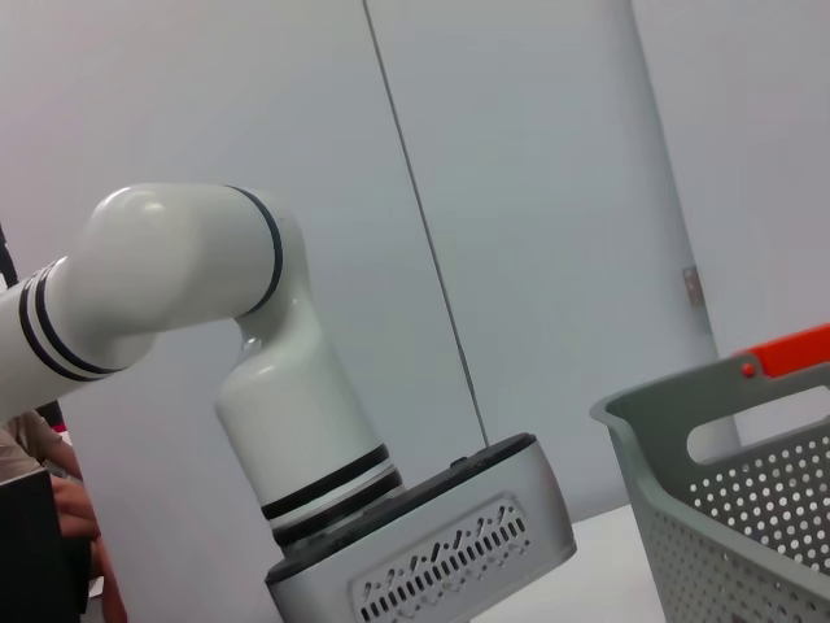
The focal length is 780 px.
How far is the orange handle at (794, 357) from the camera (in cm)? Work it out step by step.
Physical size ≈ 2.3 cm
Opposite edges: (788, 337), (798, 370)
Size in pixels = √((798 - 788)² + (370 - 337)²) = 34 px
Distance = focal length × physical size / size in pixels = 780 × 2.3 / 34 = 52.8 cm
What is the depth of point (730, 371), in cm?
52.4
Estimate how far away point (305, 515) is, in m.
0.373
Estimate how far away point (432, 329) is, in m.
0.820
